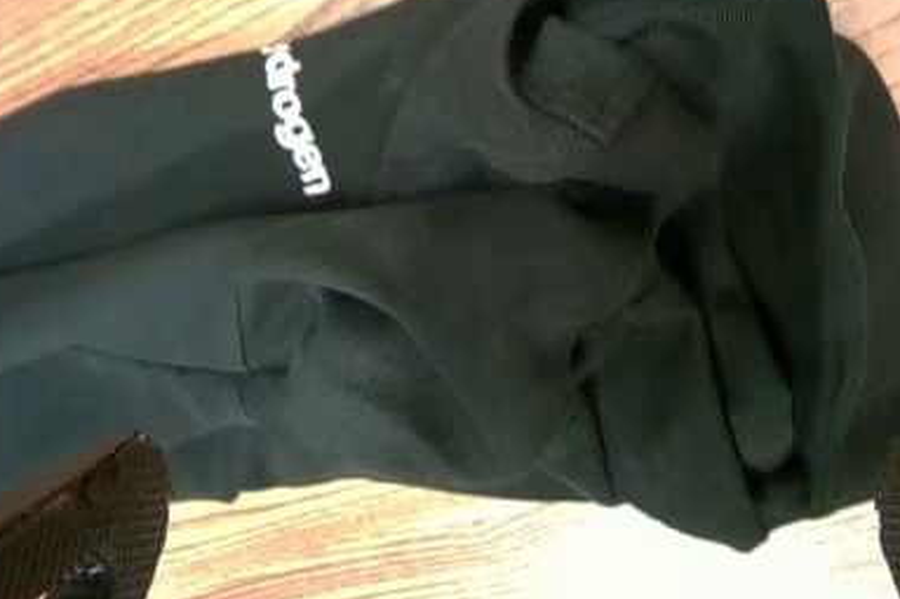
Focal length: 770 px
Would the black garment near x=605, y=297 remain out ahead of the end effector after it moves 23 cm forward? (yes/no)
no

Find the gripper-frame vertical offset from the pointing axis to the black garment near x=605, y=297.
down by 5.3 cm

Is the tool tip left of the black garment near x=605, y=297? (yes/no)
yes

